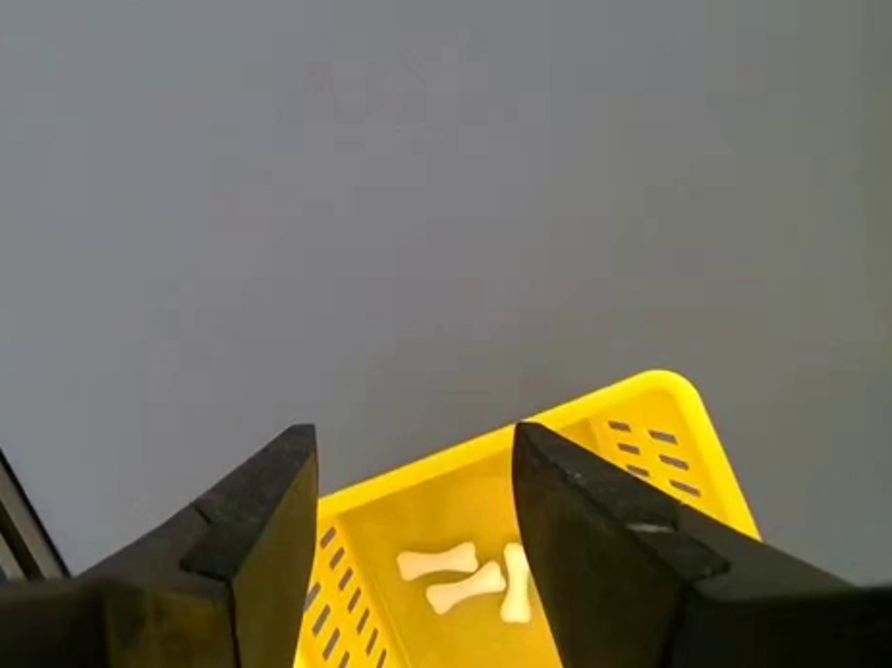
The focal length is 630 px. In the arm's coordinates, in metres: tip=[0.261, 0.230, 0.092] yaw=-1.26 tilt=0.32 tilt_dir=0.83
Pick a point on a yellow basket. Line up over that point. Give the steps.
Yellow basket: at (385, 647)
Going straight down, the gripper lands at: (445, 381)
Error right in the picture: about -0.017 m
Error up in the picture: about -0.085 m
Picture right, in the arm's axes = (cos(yaw), sin(yaw)) = (cos(-1.26), sin(-1.26)) = (0.306, -0.952)
Picture up, in the arm's axes = (-sin(yaw), cos(yaw)) = (0.952, 0.306)
Move = error right * picture right + error up * picture up = -0.017 * (0.306, -0.952) + (-0.085) * (0.952, 0.306) = (-0.086, -0.010) m
New position = tip + move = (0.261, 0.230) + (-0.086, -0.010) = (0.175, 0.220) m
Distance to move = sqrt((-0.086)^2 + (-0.010)^2) = 0.087 m
Already lined up (within 0.02 m)? 0.087 >= 0.02, so no
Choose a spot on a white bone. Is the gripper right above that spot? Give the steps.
White bone: at (487, 582)
Going straight down, the gripper lands at: (445, 381)
Error right in the picture: about 0.014 m
Error up in the picture: about -0.063 m
Picture right, in the arm's axes = (cos(yaw), sin(yaw)) = (cos(-1.26), sin(-1.26)) = (0.306, -0.952)
Picture up, in the arm's axes = (-sin(yaw), cos(yaw)) = (0.952, 0.306)
Move = error right * picture right + error up * picture up = 0.014 * (0.306, -0.952) + (-0.063) * (0.952, 0.306) = (-0.056, -0.033) m
New position = tip + move = (0.261, 0.230) + (-0.056, -0.033) = (0.205, 0.197) m
Distance to move = sqrt((-0.056)^2 + (-0.033)^2) = 0.065 m
Lined up (within 0.02 m)? 0.065 >= 0.02, so no
